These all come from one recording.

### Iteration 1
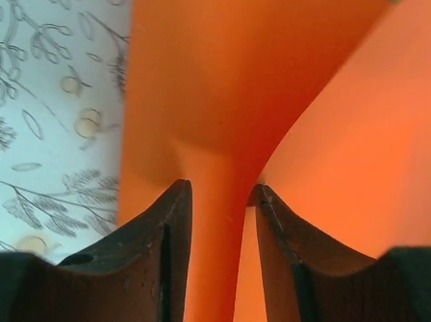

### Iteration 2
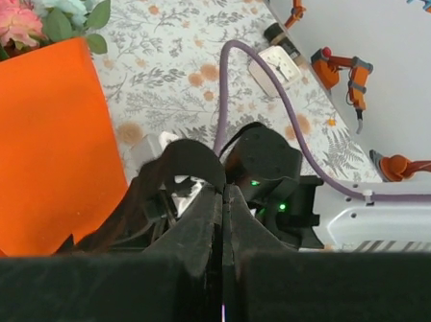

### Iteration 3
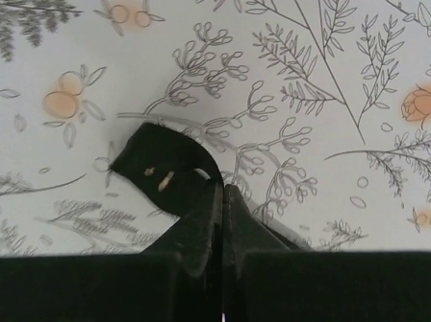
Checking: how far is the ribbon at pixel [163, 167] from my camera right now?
16.6 centimeters.

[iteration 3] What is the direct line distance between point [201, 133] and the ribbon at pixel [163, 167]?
2.2 centimeters.

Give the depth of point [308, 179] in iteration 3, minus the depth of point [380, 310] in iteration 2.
15.5 centimeters.

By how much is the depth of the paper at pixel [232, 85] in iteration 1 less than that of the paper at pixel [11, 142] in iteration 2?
27.6 centimeters.

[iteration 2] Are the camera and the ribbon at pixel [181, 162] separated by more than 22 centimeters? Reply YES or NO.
YES.

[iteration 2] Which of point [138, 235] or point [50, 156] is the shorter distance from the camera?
Point [138, 235].

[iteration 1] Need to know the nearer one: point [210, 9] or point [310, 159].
Point [210, 9].

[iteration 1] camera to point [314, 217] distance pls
22.4 centimeters.

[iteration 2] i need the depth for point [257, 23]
83.6 centimeters.

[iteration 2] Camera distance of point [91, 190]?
49.6 centimeters.

